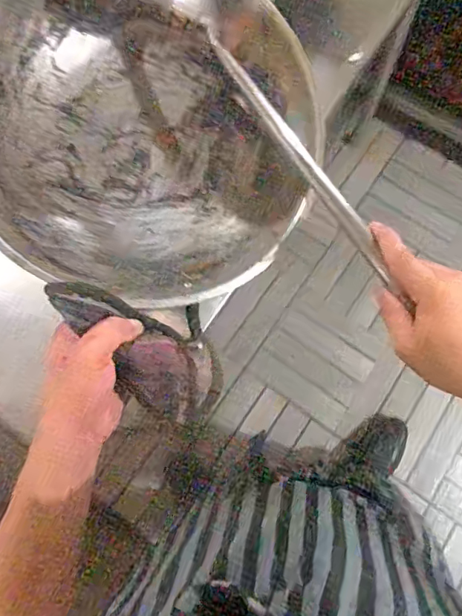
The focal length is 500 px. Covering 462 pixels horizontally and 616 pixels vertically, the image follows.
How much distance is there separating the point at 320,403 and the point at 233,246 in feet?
3.554

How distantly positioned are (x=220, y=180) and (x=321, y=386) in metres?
1.071

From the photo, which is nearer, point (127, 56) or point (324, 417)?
point (127, 56)

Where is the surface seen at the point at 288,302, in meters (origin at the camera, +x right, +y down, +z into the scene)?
(0.176, -0.022, 1.536)

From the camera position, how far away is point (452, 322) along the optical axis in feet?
1.275

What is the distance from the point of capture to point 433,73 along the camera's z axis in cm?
131.2

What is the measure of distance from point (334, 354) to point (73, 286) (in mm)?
1172

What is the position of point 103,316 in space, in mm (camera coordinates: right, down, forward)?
(-105, 6, 424)

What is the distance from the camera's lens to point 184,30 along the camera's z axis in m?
0.521

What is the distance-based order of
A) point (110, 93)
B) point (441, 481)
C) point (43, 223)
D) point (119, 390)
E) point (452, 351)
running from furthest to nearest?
point (441, 481) > point (110, 93) > point (43, 223) > point (119, 390) > point (452, 351)

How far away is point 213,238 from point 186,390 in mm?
178

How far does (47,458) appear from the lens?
0.408 metres

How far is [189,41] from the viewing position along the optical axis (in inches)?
20.93

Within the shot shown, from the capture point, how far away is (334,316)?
1.509m

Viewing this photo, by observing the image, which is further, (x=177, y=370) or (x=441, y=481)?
(x=441, y=481)

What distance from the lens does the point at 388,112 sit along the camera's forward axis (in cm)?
142.5

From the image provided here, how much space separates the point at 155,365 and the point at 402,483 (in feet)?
3.833

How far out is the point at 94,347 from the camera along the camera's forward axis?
408 millimetres

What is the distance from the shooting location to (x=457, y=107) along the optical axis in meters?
1.331

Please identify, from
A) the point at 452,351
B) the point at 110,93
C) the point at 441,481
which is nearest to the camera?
the point at 452,351

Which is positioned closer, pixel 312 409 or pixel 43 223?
pixel 43 223

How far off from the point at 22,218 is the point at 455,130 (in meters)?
1.299

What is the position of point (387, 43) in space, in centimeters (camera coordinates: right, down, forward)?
(40.9, -69.2, 123.5)
